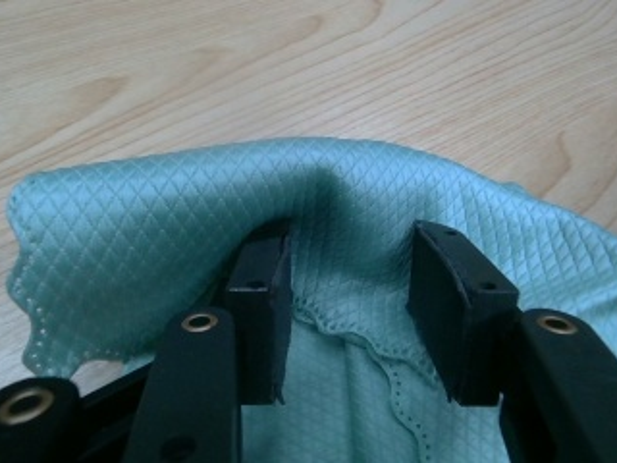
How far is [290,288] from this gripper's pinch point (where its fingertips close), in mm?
30

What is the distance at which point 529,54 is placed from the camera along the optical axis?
18.6 cm

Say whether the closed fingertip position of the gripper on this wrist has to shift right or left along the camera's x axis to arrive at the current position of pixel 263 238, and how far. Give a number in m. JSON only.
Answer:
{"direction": "left", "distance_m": 0.019}

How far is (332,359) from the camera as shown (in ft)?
0.297

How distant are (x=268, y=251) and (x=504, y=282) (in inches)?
1.66

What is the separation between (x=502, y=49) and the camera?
18.4cm

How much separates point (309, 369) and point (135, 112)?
3.83 inches

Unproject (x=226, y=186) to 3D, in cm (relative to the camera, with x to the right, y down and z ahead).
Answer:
(-1.5, -0.8, 7.6)

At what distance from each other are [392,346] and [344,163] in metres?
0.040

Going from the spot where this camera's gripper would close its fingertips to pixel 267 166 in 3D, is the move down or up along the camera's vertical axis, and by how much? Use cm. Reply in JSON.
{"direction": "up", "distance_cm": 2.0}

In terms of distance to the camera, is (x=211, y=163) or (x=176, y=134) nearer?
(x=211, y=163)

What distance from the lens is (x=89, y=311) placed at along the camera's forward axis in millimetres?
76

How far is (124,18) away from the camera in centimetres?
15.2

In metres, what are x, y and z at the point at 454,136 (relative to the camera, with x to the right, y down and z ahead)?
(0.053, -0.035, 0.153)

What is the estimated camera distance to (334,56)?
16.2 cm

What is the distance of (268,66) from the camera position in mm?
153

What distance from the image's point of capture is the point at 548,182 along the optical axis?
0.491 feet

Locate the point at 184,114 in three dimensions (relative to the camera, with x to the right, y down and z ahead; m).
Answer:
(-0.040, -0.038, 0.136)

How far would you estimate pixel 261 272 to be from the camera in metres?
0.075

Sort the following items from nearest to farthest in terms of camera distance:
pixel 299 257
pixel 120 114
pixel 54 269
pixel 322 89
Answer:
1. pixel 54 269
2. pixel 299 257
3. pixel 120 114
4. pixel 322 89

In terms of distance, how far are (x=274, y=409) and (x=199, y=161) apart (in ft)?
0.168

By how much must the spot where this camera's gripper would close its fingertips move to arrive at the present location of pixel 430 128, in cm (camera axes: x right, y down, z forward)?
(3.4, -4.5, 3.9)

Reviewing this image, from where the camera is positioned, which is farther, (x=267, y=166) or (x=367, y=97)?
(x=367, y=97)

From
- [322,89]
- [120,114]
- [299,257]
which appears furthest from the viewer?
[322,89]

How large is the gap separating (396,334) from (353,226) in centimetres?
2.6

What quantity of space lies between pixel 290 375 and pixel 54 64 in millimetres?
126
